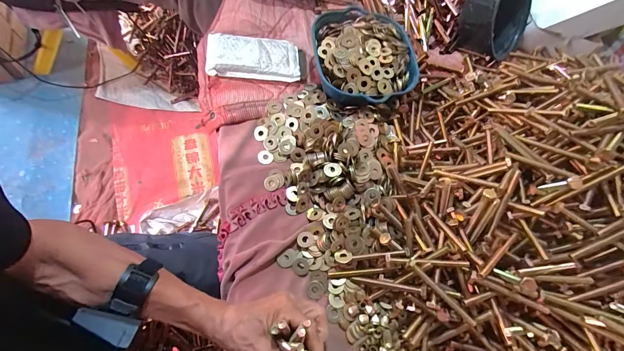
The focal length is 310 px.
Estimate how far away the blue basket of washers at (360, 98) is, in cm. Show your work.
Edge pixels: (314, 57), (416, 57)
Actual span ≈ 18.4 cm
Span in pixels = 416 - 314 = 102 px
Depth = focal length * actual span / span in pixels = 310 * 18.4 / 102 = 55.9 cm
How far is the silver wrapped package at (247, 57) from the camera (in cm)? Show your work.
Edge pixels: (205, 54), (299, 62)
Actual span ≈ 17.1 cm
Span in pixels = sqrt((299 - 205)^2 + (62 - 54)^2) = 94 px
Depth = focal length * actual span / span in pixels = 310 * 17.1 / 94 = 56.4 cm
